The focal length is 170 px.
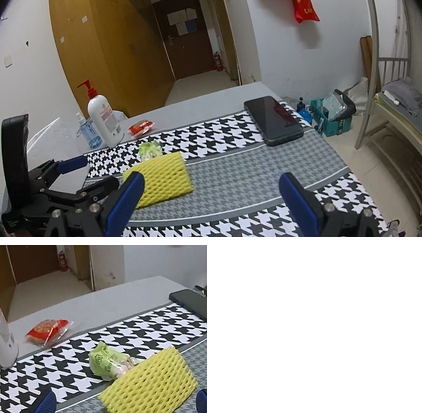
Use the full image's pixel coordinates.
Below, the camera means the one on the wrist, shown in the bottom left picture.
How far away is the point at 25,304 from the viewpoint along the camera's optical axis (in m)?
2.357

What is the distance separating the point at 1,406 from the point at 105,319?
0.252m

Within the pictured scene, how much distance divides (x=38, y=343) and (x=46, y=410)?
0.231m

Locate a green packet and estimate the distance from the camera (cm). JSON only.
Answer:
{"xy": [106, 361], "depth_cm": 20.3}

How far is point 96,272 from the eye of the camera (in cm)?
192.6

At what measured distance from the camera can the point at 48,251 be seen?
10.650 ft

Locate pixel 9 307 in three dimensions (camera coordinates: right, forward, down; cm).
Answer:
(-147.5, 234.5, -35.2)

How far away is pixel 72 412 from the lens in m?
0.188

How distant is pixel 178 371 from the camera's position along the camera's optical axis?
18.1 centimetres

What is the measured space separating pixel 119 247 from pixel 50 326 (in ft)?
3.751

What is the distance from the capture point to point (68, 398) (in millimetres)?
206

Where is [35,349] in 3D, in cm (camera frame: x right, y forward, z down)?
(-12.7, 29.6, 3.6)

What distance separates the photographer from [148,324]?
12.26 inches

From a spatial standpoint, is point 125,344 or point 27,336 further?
point 27,336

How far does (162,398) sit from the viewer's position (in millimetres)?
163

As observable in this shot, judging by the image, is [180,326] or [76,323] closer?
[180,326]

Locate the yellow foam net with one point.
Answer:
[149,395]

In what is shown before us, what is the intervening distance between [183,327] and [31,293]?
2.854 metres

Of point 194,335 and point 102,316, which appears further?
point 102,316
